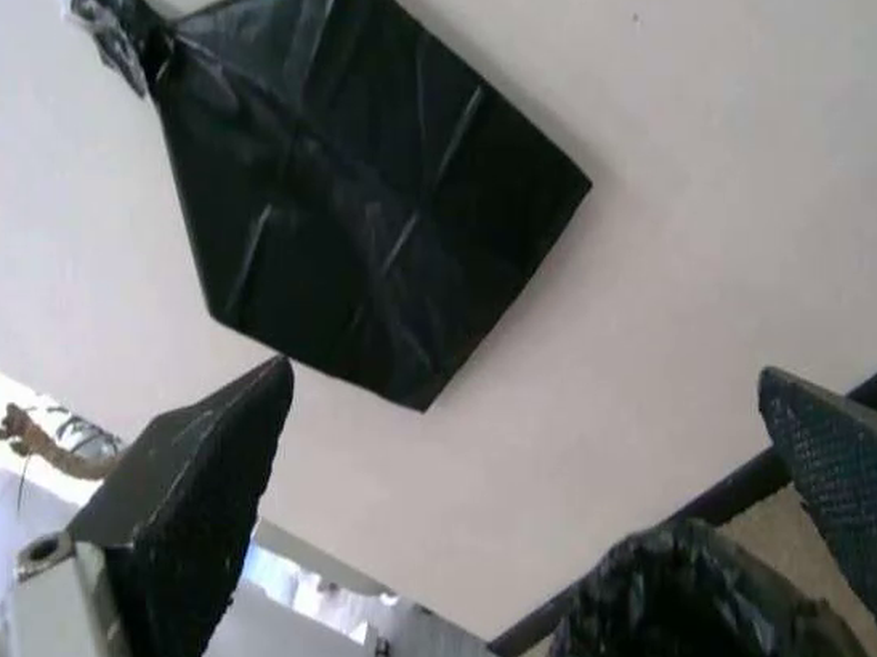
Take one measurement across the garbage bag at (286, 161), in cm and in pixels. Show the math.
Actual span ~ 27.8 cm
Opposite edges: (197, 263), (413, 17)
Span in pixels = sqrt((413 - 197)**2 + (263 - 17)**2) = 327 px
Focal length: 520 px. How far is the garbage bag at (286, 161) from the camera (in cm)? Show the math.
Depth = focal length * actual span / span in pixels = 520 * 27.8 / 327 = 44.2 cm
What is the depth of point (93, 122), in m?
0.50
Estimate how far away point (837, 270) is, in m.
0.48
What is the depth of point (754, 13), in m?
0.37
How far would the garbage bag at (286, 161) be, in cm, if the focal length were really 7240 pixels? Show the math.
Depth = focal length * actual span / span in pixels = 7240 * 27.8 / 327 = 615.5 cm
